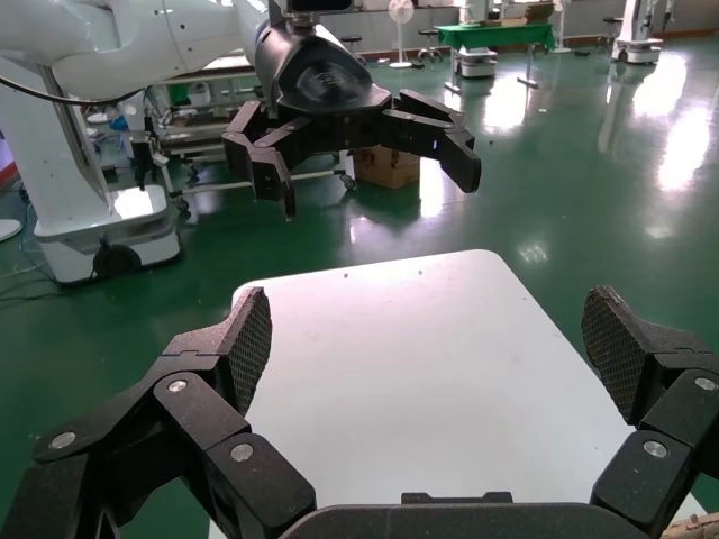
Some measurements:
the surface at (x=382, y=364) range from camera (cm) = 84
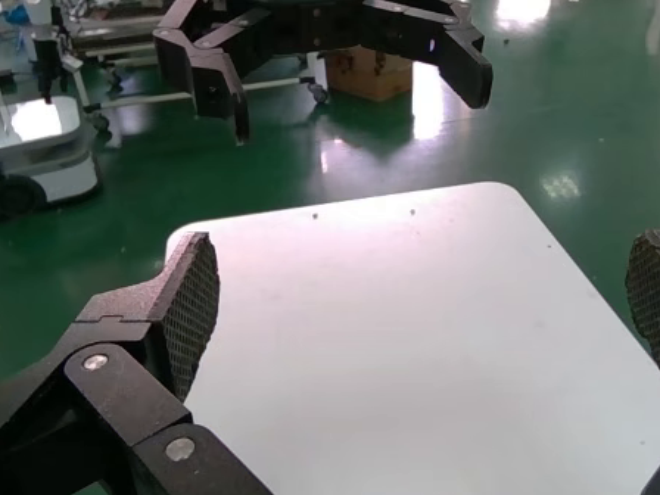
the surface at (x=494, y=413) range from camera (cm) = 72
